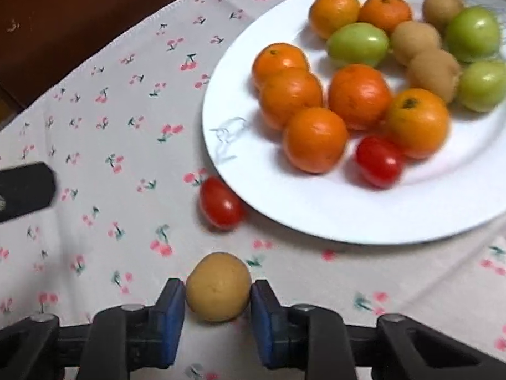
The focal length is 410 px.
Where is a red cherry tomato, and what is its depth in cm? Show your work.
Position in the image: (222, 208)
Edge pixels: (200, 186), (238, 224)
Span in the image = √((238 − 200)² + (224 − 186)²) = 54 px
Actual span ≈ 2.6 cm
Depth = focal length × actual span / span in the image = 410 × 2.6 / 54 = 19.7 cm
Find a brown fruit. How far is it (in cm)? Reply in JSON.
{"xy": [435, 70], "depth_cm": 16.8}
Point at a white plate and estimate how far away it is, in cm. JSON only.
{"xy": [493, 158], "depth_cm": 15.1}
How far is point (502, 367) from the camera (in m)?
0.059
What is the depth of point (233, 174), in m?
0.201
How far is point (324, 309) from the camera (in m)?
0.098
